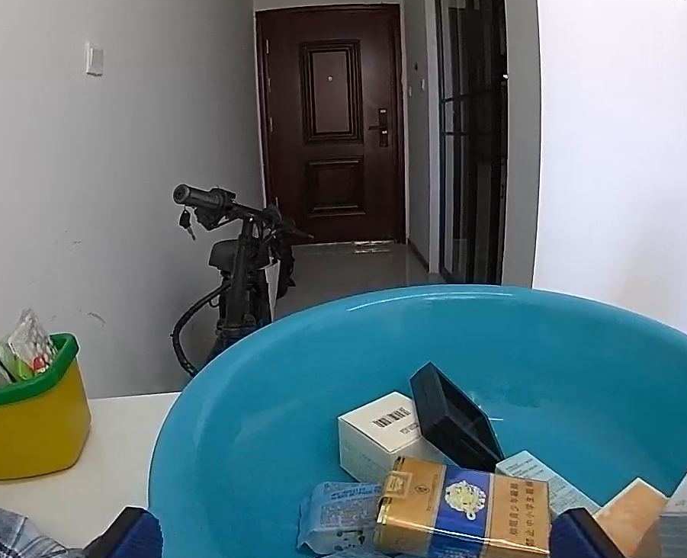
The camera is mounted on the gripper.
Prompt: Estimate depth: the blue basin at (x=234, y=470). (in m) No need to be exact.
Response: 0.2

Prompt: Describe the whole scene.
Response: A large, round plastic container holding several small boxes and packets sits in the foreground, with a yellow and green container on a white surface to its left. Behind them, a dark bike or scooter with handlebars stands by a pale wall. A hallway leads to a closed dark reddish-brown door.

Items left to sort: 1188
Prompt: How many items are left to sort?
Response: There are 1188 items left to sort.

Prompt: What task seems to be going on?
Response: It looks like small packaged items are being picked up from or put into a large basin.

